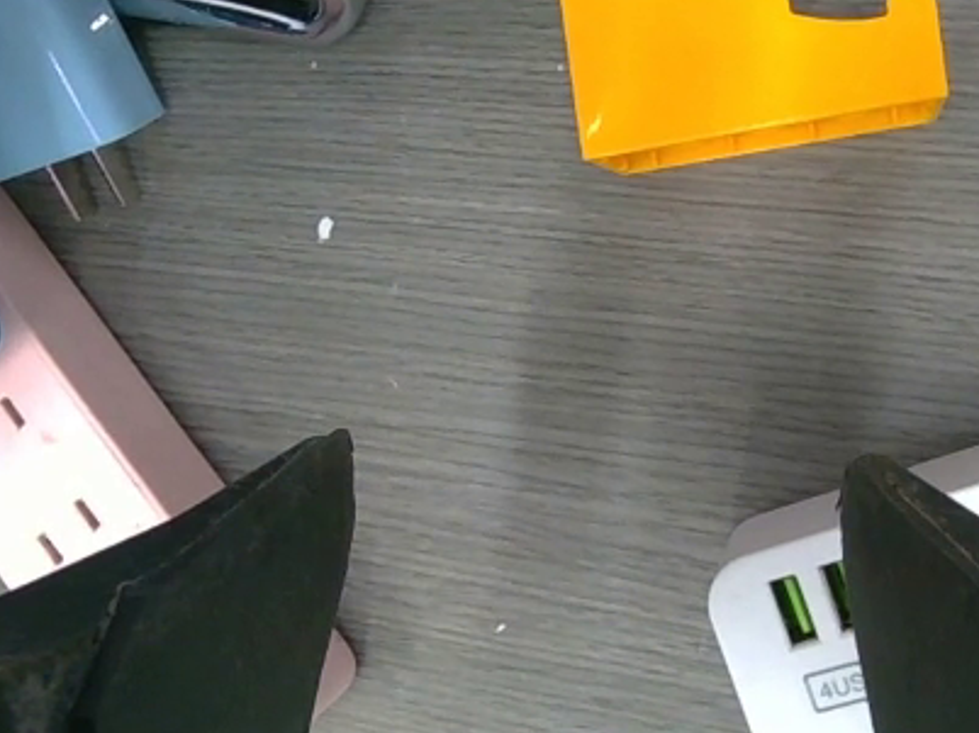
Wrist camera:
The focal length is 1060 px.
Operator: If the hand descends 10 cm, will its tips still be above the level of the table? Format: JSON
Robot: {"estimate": false}
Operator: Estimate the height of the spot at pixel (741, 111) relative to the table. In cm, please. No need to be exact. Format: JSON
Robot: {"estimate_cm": 3}
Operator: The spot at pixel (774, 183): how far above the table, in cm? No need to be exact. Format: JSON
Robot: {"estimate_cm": 0}
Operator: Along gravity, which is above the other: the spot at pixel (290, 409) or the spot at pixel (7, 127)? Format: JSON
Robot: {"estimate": "spot at pixel (7, 127)"}
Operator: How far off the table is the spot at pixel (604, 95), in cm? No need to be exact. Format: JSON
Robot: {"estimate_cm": 3}
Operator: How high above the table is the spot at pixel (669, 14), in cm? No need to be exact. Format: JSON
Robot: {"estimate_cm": 3}
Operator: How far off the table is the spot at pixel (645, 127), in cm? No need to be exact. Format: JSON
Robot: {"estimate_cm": 3}
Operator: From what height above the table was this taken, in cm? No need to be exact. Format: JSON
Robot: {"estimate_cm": 22}
